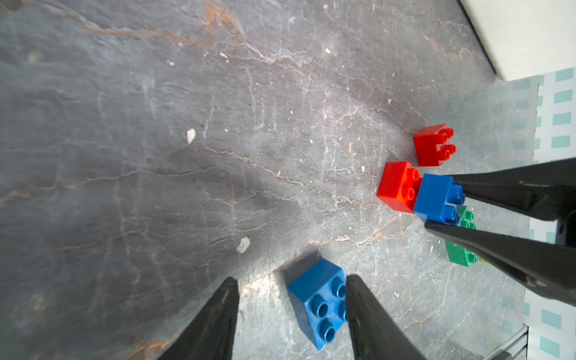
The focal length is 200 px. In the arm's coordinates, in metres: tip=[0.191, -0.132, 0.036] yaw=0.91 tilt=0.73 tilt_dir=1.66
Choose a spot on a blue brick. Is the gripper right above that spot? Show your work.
Blue brick: pixel (316, 291)
Where the gripper would land: (265, 267)
Error right in the picture ≈ 0.024 m
Error up in the picture ≈ -0.013 m
Picture right, in the arm's axes = (cos(yaw), sin(yaw)) = (cos(0.91), sin(0.91)) = (0.614, 0.790)
Picture up, in the arm's axes = (-sin(yaw), cos(yaw)) = (-0.790, 0.614)
Move = error right × picture right + error up × picture up = 0.024 × (0.614, 0.790) + (-0.013) × (-0.790, 0.614) = (0.025, 0.011) m
New position = tip + move = (0.191, -0.132) + (0.025, 0.011) = (0.216, -0.121) m
Distance to move = √(0.025² + 0.011²) = 0.027 m
Lined up (within 0.02 m)? 0.027 ≥ 0.02, so no
